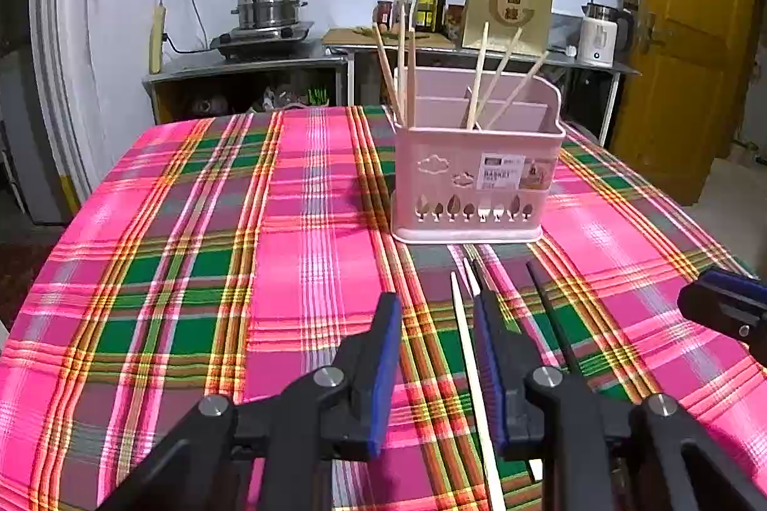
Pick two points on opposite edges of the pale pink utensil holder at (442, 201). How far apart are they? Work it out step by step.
Physical size ~ 13.6 cm
Edges: (395, 154), (556, 162)
Size in the image = sqrt((556 - 395)**2 + (162 - 154)**2) = 161 px
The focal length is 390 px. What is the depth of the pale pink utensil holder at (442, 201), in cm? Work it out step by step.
Distance = focal length * physical size / size in the image = 390 * 13.6 / 161 = 32.9 cm
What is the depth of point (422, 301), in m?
0.28
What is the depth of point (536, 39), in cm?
120.4
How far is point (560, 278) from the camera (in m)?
0.31
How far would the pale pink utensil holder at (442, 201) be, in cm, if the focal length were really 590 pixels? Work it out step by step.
Distance = focal length * physical size / size in the image = 590 * 13.6 / 161 = 49.8 cm
